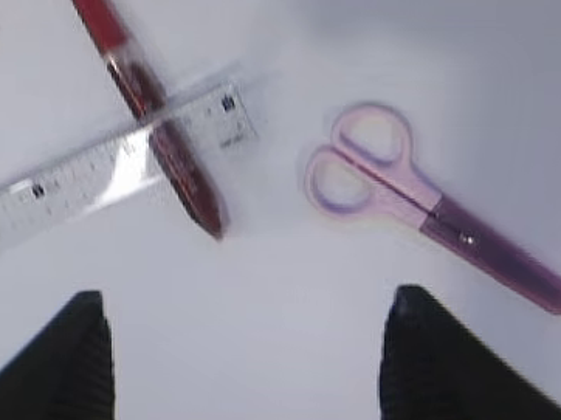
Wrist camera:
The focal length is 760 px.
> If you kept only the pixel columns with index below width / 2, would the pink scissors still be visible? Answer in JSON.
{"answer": "no"}
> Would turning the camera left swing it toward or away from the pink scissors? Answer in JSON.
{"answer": "away from"}
